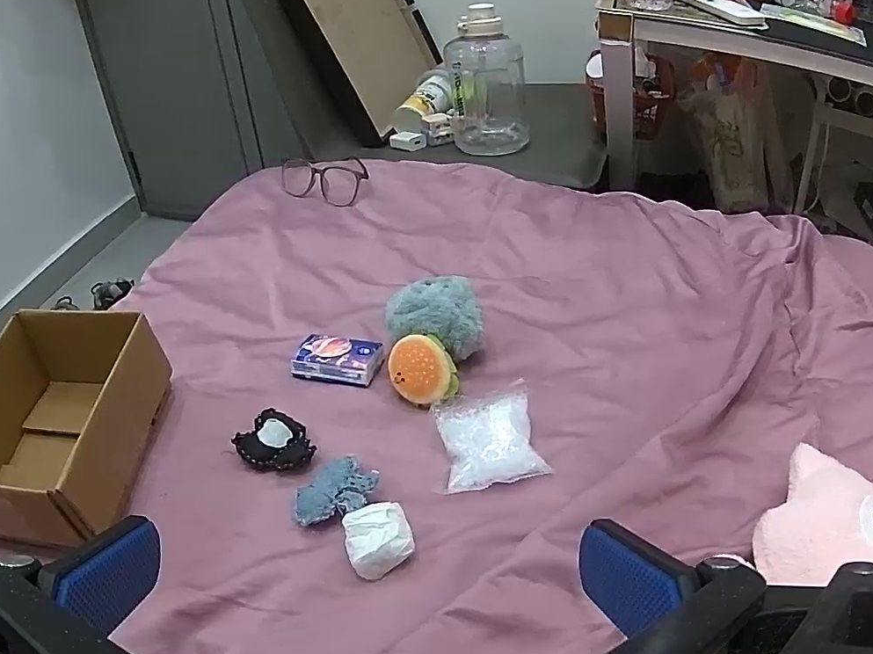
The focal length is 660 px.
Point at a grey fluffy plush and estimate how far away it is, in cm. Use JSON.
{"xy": [438, 305], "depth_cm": 54.1}
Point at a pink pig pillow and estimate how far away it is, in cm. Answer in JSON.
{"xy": [833, 519], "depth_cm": 33.0}
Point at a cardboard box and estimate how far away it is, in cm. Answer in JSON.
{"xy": [38, 452], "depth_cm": 56.6}
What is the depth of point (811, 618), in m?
0.067
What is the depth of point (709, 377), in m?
0.509
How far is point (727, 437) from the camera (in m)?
0.466
